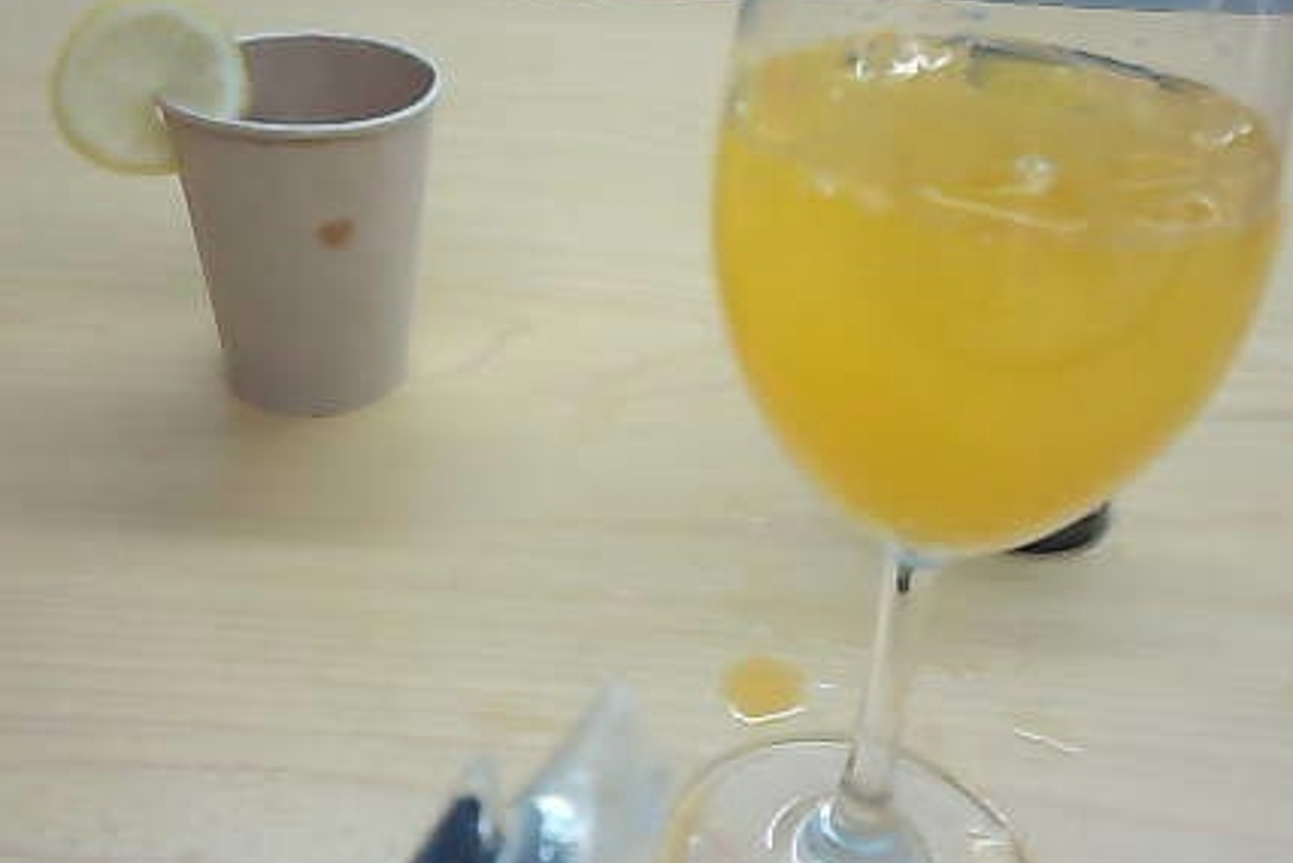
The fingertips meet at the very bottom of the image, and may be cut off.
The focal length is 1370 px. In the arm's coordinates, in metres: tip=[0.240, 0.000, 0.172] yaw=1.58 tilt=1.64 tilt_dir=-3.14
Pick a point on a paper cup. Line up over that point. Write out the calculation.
Paper cup: at (316, 216)
Spot straight below the gripper: below the image
Gap right in the image: about -0.074 m
Gap up in the image: about 0.268 m
Image right, in the arm's axes = (cos(yaw), sin(yaw)) = (cos(1.58), sin(1.58)) = (-0.009, 1.000)
Image up, in the arm's axes = (-sin(yaw), cos(yaw)) = (-1.000, -0.009)
Move = gap right * image right + gap up * image up = -0.074 * (-0.009, 1.000) + 0.268 * (-1.000, -0.009) = (-0.267, -0.076) m
New position = tip + move = (0.240, 0.000) + (-0.267, -0.076) = (-0.027, -0.076) m
Length of the move = sqrt((-0.267)^2 + (-0.076)^2) = 0.278 m
Lined up before the move (within 0.02 m)? 0.278 >= 0.02, so no
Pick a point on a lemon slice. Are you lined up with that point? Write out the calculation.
Lemon slice: at (134, 83)
Spot straight below the gripper: below the image
Gap right in the image: about -0.118 m
Gap up in the image: about 0.272 m
Image right, in the arm's axes = (cos(yaw), sin(yaw)) = (cos(1.58), sin(1.58)) = (-0.009, 1.000)
Image up, in the arm's axes = (-sin(yaw), cos(yaw)) = (-1.000, -0.009)
Move = gap right * image right + gap up * image up = -0.118 * (-0.009, 1.000) + 0.272 * (-1.000, -0.009) = (-0.271, -0.120) m
New position = tip + move = (0.240, 0.000) + (-0.271, -0.120) = (-0.031, -0.120) m
Length of the move = sqrt((-0.271)^2 + (-0.120)^2) = 0.296 m
Lined up (within 0.02 m)? 0.296 >= 0.02, so no
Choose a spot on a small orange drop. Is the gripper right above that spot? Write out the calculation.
Small orange drop: at (761, 691)
Spot straight below the gripper: below the image
Gap right in the image: about 0.041 m
Gap up in the image: about 0.179 m
Image right, in the arm's axes = (cos(yaw), sin(yaw)) = (cos(1.58), sin(1.58)) = (-0.009, 1.000)
Image up, in the arm's axes = (-sin(yaw), cos(yaw)) = (-1.000, -0.009)
Move = gap right * image right + gap up * image up = 0.041 * (-0.009, 1.000) + 0.179 * (-1.000, -0.009) = (-0.179, 0.039) m
New position = tip + move = (0.240, 0.000) + (-0.179, 0.039) = (0.061, 0.039) m
Length of the move = sqrt((-0.179)^2 + 0.039^2) = 0.183 m
Lined up (within 0.02 m)? 0.183 >= 0.02, so no
